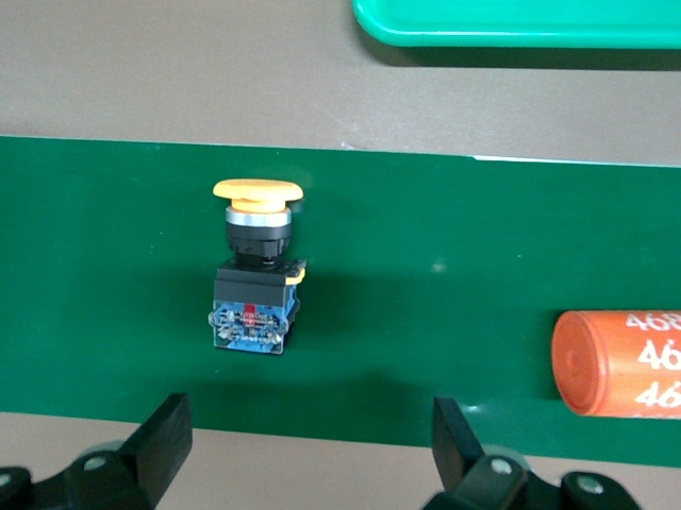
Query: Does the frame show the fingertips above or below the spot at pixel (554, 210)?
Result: below
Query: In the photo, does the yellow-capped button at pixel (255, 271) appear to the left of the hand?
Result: yes
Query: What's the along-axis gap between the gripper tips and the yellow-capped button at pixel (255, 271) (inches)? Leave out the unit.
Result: 0.9
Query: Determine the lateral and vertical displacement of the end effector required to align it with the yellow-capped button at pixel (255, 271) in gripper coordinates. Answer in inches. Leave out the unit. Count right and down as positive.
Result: -1.1, -2.0
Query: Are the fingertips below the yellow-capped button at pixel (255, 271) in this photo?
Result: yes
